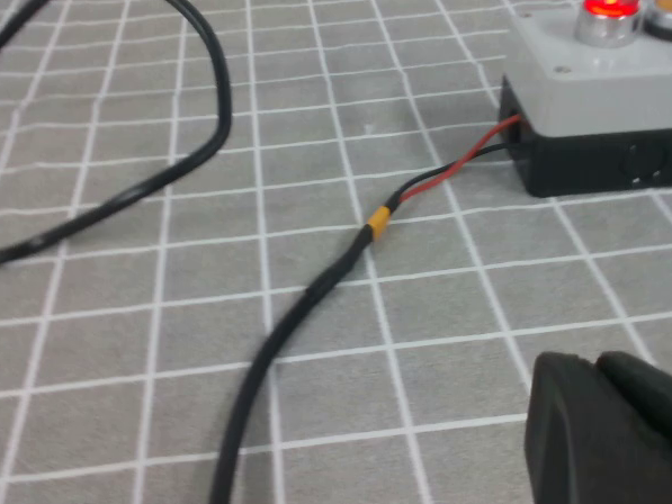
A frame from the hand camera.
what depth is the spot at (244, 269) at
Use a full sentence. The spot at (244, 269) appears at a camera distance of 0.32 metres.
Not the pixel distance, the real one: how far is the spot at (602, 27) from the spot at (394, 72)? Use a full sentence. As the crow flies, the spot at (602, 27) to the spot at (394, 72) is 0.16 metres.
Let me check the distance from the spot at (244, 269) to the spot at (384, 314). Use a full sentence. The spot at (244, 269) and the spot at (384, 314) are 0.07 metres apart.
The spot at (394, 72) and the spot at (121, 263): which is further from the camera? Use a full sentence. For the spot at (394, 72) versus the spot at (121, 263), the deeper object is the spot at (394, 72).
Is the distance from the camera to the spot at (602, 27) greater than the distance to the spot at (169, 456)? Reply YES or NO. YES
